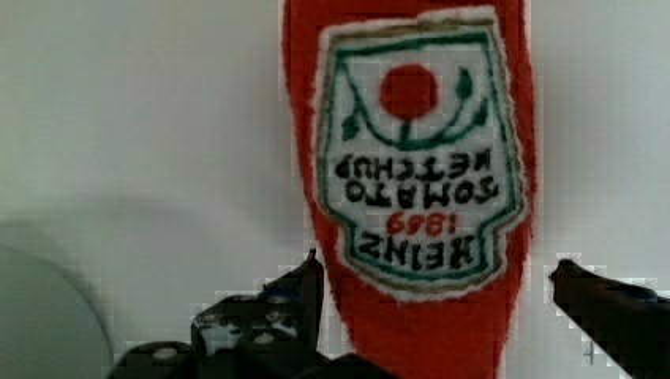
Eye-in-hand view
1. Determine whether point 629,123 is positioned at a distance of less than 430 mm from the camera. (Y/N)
Y
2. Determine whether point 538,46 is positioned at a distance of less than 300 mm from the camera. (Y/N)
Y
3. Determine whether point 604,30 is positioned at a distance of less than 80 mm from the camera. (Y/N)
N
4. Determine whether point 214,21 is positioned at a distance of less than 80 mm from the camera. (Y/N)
N
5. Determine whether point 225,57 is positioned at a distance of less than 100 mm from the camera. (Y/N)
N
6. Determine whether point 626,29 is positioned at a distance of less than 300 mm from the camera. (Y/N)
Y
